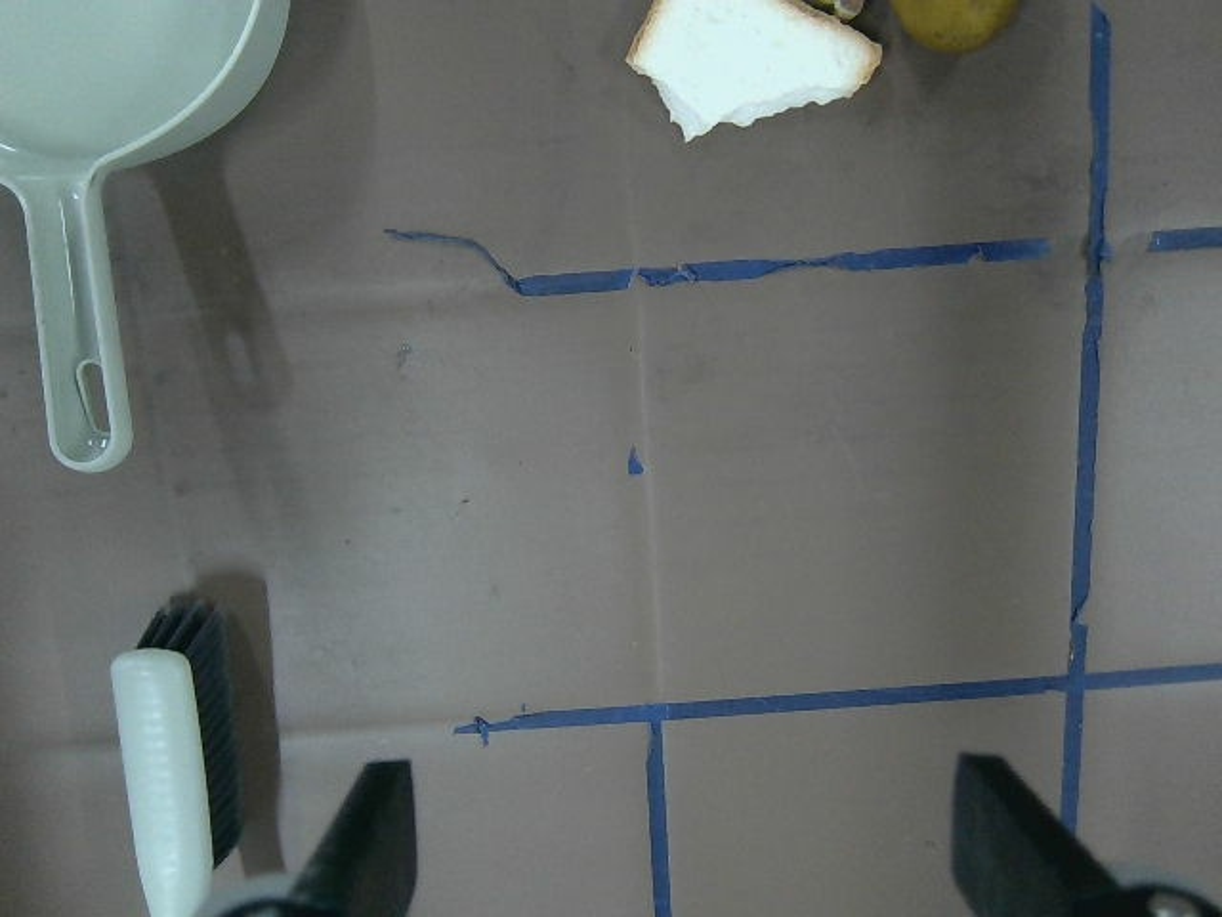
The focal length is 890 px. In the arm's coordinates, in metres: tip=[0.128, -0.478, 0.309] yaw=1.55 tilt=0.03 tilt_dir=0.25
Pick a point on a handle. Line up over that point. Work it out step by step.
Handle: pixel (65, 228)
Spot straight below the gripper: (633, 483)
Gap right in the image ≈ -0.244 m
Gap up in the image ≈ 0.130 m
Image right, in the arm's axes = (cos(yaw), sin(yaw)) = (cos(1.55), sin(1.55)) = (0.021, 1.000)
Image up, in the arm's axes = (-sin(yaw), cos(yaw)) = (-1.000, 0.021)
Move = gap right * image right + gap up * image up = -0.244 * (0.021, 1.000) + 0.130 * (-1.000, 0.021) = (-0.135, -0.241) m
New position = tip + move = (0.128, -0.478) + (-0.135, -0.241) = (-0.007, -0.719) m
Length of the move = sqrt((-0.135)^2 + (-0.241)^2) = 0.276 m
Lined up before the move (within 0.02 m)? 0.276 >= 0.02, so no
